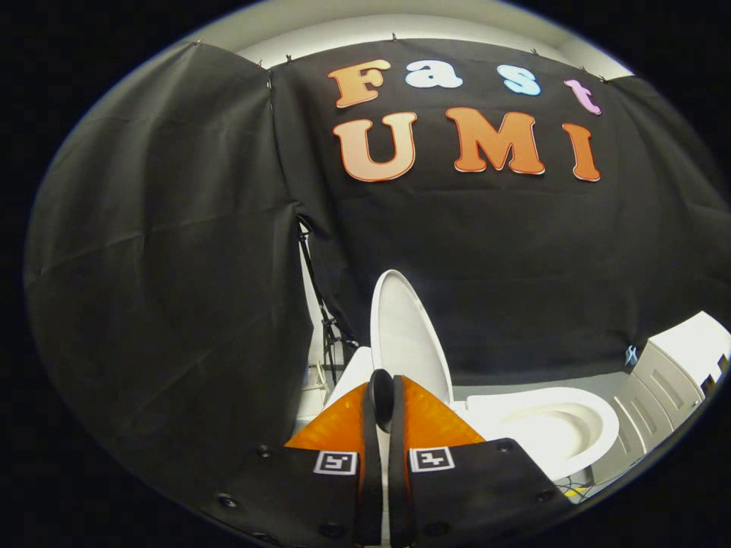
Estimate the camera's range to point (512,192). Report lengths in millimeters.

approx. 865mm

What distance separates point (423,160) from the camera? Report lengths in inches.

approx. 35.8in

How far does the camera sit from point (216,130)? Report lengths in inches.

approx. 23.5in

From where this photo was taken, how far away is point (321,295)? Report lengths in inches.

approx. 54.5in

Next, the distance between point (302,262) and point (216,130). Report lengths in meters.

approx. 0.894m

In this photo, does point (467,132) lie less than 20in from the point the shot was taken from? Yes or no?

no

